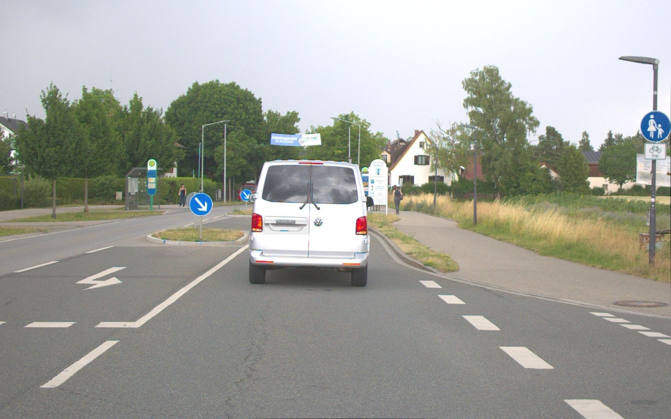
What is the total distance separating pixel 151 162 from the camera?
7559 centimetres

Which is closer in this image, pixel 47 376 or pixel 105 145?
pixel 47 376

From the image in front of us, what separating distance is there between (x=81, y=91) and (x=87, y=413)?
52705mm

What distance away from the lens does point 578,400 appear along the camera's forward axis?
28.6 feet

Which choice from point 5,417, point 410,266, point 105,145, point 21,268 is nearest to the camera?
point 5,417

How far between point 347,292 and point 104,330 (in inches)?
230

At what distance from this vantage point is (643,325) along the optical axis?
1410 centimetres

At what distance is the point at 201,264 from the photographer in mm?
22782

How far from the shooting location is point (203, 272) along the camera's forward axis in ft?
68.5

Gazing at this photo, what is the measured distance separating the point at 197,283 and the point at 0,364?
840 cm

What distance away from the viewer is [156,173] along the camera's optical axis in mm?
76778

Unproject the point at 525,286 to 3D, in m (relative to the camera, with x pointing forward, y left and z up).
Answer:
(19.63, -3.15, -1.33)

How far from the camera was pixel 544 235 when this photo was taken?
117 ft

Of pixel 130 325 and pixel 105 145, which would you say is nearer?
pixel 130 325

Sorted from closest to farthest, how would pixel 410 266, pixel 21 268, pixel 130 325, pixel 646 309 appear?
pixel 130 325
pixel 646 309
pixel 21 268
pixel 410 266

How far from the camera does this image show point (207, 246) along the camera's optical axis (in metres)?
29.4

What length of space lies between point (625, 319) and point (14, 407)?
8730mm

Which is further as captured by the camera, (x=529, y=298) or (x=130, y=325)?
(x=529, y=298)

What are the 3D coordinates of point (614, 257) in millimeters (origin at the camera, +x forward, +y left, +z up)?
(26372, -6192, -1150)

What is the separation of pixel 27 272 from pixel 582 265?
38.3 ft

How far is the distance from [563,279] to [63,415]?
14.6m

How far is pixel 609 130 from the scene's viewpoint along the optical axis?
2281 centimetres

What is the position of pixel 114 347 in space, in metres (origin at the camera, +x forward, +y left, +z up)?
(11.16, 2.04, -1.32)
